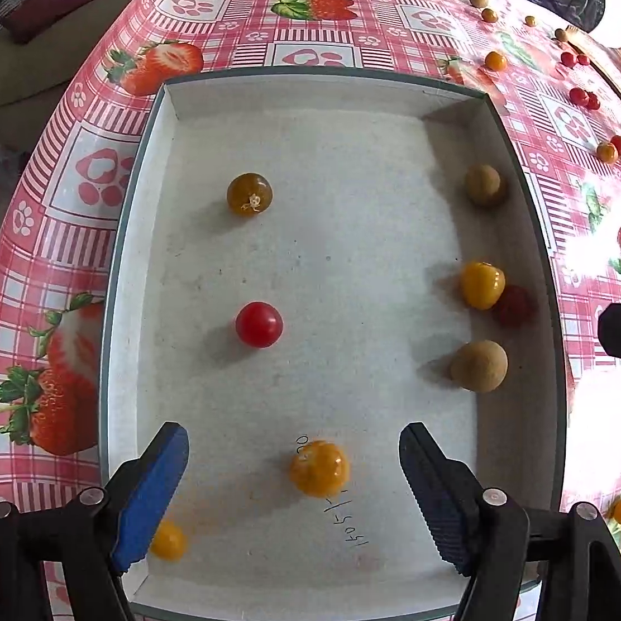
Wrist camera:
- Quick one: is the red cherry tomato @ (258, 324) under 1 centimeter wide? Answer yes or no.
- no
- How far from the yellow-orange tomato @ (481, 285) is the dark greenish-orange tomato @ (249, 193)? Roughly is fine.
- 12 centimeters
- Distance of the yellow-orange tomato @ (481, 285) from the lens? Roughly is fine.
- 15 centimeters
